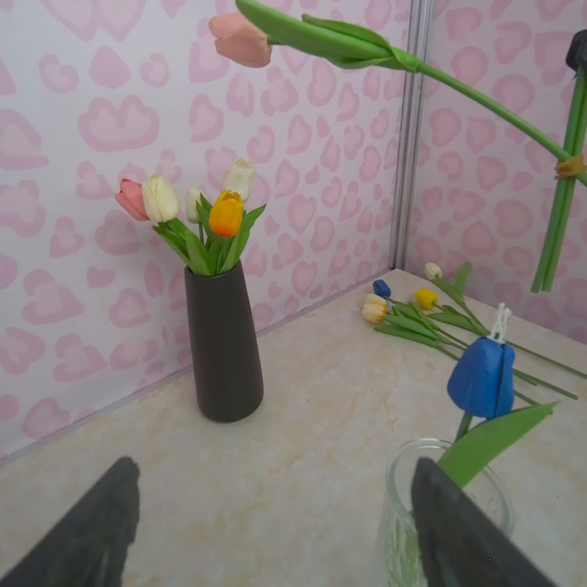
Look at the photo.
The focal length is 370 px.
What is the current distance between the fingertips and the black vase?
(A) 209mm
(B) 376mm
B
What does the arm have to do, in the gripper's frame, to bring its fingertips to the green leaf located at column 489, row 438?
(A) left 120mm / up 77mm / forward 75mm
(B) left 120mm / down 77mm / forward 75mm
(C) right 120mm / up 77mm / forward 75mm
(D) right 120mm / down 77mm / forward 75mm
D
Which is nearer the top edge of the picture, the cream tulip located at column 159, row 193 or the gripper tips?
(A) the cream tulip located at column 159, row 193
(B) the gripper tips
A
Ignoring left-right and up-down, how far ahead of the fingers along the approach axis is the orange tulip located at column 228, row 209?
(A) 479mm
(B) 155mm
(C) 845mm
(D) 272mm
D
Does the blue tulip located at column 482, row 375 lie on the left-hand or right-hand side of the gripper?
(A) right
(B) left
A
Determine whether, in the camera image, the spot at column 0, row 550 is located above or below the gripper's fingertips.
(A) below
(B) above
A
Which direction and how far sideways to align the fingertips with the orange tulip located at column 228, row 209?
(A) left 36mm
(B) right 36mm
A
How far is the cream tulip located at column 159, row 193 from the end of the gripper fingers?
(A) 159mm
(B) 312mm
B
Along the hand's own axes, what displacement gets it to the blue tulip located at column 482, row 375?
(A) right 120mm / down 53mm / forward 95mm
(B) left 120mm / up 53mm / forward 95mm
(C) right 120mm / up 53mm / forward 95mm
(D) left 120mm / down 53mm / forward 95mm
A
